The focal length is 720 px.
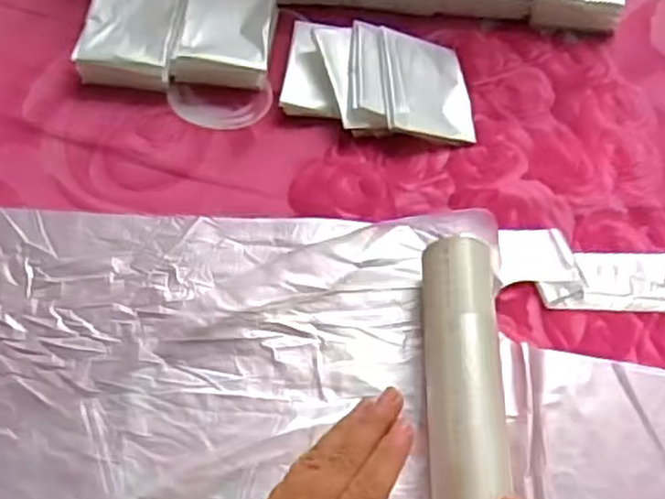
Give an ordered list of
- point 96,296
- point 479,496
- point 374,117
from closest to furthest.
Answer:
1. point 479,496
2. point 96,296
3. point 374,117

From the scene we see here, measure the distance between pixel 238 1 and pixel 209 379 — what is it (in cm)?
28.3

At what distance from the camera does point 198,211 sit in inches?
18.52

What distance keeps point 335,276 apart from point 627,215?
0.193 metres

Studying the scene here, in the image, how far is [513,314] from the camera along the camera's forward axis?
17.59 inches

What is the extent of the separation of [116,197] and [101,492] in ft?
0.642

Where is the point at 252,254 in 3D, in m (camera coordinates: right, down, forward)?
(-0.052, 0.004, 0.452)

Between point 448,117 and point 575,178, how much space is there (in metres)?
0.092

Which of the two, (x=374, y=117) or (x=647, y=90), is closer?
(x=374, y=117)

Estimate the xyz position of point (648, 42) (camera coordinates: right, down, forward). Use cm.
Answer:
(22.5, -14.6, 58.1)

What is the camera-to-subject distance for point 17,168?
0.472m

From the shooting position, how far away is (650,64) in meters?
0.567

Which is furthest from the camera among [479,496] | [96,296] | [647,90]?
[647,90]

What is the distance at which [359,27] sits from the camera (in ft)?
1.752

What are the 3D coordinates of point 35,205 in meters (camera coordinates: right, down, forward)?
(-0.193, -0.028, 0.454)

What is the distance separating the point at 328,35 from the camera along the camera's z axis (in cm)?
52.6

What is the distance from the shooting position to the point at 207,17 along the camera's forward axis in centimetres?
52.7

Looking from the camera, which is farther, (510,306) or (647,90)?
(647,90)

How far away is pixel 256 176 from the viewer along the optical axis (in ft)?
1.603

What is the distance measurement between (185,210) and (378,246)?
0.415 feet

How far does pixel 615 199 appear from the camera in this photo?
0.499 meters

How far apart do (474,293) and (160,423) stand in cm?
19.0
